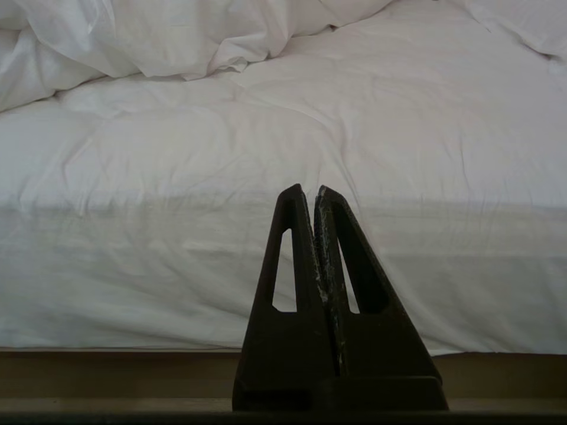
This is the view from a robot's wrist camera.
The bare sheet at 379,129 to point 241,26, how far? In centimeters, please. A rough figure will do.
about 30 centimetres
At what distance from the camera does the duvet at 54,41 appear? In centimeters, please. A rough figure will do.
about 48 centimetres
Distance between point 182,186 and the bed at 142,283 please
In centimeters, please. A rough figure will do.
about 13 centimetres
Of the bed at 142,283 and point 258,52, which sits deeper in the scene?
point 258,52
Find the distance between the bare sheet at 379,129 and the camera. In centimeters, please. A rough figure will do.
about 45 centimetres
distance from the duvet at 54,41 to point 554,390? In centimeters, please. A rough figure will do.
about 98 centimetres
